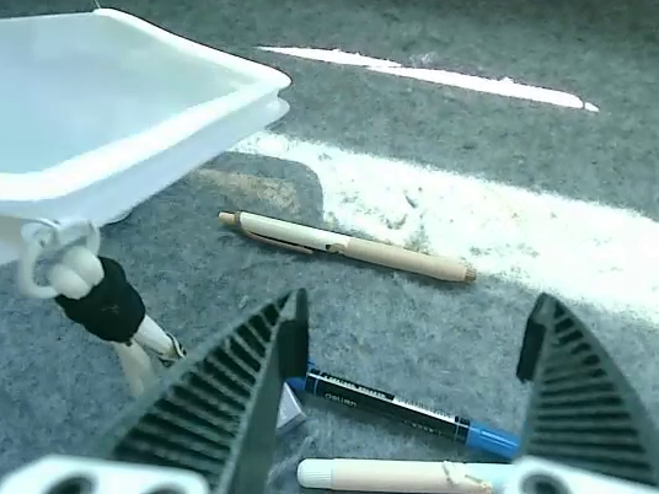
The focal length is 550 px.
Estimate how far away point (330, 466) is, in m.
0.238
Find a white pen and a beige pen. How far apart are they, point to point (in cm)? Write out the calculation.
White pen: at (328, 474), depth: about 23.6 cm
Beige pen: at (295, 236), depth: about 30.0 cm
Difference in the image plane: about 9.9 cm
Depth difference = 30.0 - 23.6 = 6.4 cm
Distance = sqrt(difference in the image plane^2 + depth difference^2) = sqrt(9.9^2 + 6.4^2) = 11.8 cm
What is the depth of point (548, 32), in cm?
37.5
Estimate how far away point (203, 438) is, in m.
0.083
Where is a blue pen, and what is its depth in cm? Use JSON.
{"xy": [476, 435], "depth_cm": 23.9}
